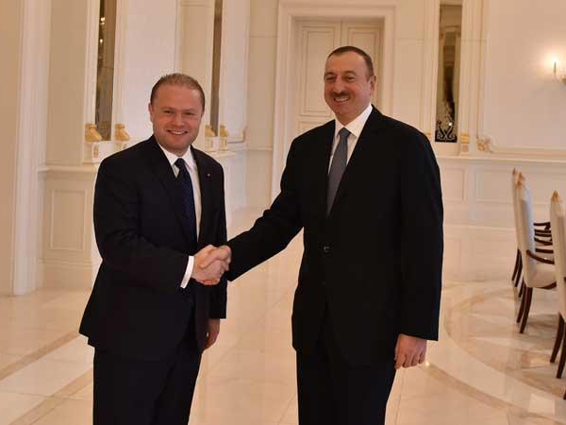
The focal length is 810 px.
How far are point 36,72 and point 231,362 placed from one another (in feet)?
9.50

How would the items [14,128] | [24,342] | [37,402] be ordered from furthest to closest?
[14,128] → [24,342] → [37,402]

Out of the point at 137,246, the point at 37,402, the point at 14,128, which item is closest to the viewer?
the point at 137,246

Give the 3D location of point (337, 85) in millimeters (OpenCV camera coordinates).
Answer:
(158, -369, 2375)

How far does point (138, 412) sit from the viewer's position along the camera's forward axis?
2.33 meters

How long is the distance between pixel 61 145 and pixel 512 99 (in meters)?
7.03

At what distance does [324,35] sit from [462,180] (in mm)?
2925

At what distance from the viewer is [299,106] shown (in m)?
12.2

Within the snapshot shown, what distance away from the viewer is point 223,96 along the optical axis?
10409 millimetres

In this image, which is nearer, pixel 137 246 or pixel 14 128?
pixel 137 246

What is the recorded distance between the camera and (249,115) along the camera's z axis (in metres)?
12.1

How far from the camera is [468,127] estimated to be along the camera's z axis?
37.5ft

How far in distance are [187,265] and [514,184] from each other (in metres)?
5.12

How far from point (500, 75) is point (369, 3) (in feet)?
6.85

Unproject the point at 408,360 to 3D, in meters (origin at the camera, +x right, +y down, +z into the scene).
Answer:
(0.36, 0.43, 2.36)

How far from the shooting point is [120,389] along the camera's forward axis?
2.32 m

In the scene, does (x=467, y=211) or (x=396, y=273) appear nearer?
(x=396, y=273)

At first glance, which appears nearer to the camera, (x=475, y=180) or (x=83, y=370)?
(x=83, y=370)

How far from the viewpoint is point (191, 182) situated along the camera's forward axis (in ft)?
7.91

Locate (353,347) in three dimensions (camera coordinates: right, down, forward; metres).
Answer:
(0.20, 0.39, 2.38)

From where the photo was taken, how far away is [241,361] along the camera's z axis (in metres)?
4.78

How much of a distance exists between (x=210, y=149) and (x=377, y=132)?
7477mm

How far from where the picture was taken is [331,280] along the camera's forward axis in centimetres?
240
